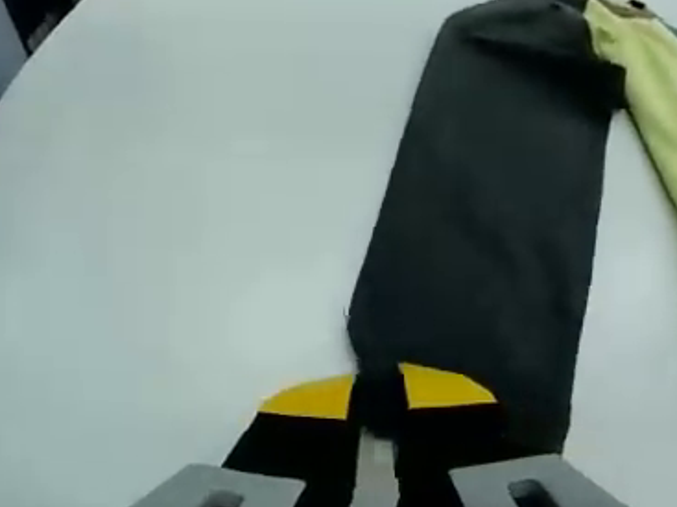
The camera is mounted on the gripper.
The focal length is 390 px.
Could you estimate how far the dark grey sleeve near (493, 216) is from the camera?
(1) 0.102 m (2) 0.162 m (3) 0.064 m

2

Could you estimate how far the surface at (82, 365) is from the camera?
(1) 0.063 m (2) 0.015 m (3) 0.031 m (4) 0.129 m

4

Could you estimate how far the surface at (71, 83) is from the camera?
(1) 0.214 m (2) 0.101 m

1

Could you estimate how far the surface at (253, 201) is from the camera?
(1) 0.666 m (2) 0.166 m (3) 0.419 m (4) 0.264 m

2

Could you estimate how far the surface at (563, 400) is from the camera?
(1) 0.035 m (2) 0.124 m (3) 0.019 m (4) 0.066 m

2

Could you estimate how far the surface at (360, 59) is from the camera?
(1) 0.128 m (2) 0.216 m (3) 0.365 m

2

